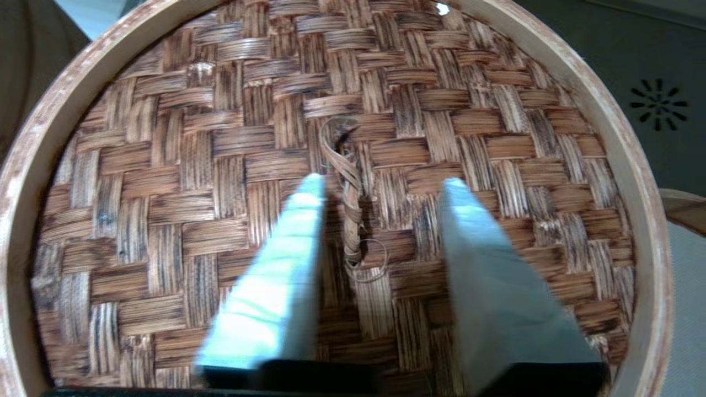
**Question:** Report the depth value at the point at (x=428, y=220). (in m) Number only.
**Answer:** 0.149

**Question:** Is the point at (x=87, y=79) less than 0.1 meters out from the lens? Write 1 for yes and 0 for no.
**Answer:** 0

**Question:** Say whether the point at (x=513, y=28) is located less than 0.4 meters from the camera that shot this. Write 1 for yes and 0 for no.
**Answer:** 1

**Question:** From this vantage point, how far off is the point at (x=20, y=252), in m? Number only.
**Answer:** 0.134

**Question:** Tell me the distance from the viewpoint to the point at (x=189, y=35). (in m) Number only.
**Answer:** 0.166

